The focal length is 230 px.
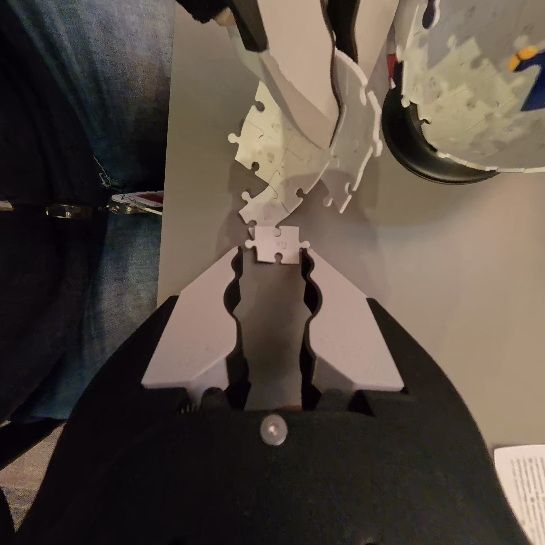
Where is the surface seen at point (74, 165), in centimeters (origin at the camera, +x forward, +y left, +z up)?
(18.8, 16.3, 8.8)

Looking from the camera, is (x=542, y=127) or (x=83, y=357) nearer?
(x=542, y=127)

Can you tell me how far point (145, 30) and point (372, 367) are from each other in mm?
341

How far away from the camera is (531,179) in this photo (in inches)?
5.65

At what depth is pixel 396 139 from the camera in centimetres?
15.0

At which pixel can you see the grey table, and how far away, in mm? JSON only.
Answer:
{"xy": [442, 265], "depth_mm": 147}

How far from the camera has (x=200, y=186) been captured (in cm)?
16.8

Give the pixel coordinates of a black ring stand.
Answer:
(413,153)

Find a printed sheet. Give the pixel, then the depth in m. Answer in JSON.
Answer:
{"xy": [524, 501], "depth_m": 0.133}

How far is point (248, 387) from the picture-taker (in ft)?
0.505

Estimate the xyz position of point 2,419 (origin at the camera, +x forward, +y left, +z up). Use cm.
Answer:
(15.0, 17.8, -9.7)

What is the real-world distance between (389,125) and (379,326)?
143 millimetres

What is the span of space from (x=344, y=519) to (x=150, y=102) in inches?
13.07

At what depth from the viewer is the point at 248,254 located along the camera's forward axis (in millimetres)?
161

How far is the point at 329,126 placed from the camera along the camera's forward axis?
0.349 ft

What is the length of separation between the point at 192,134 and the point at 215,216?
6.6 cm

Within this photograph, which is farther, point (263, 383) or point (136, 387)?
point (263, 383)

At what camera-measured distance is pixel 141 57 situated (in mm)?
226

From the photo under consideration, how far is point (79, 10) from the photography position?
200mm
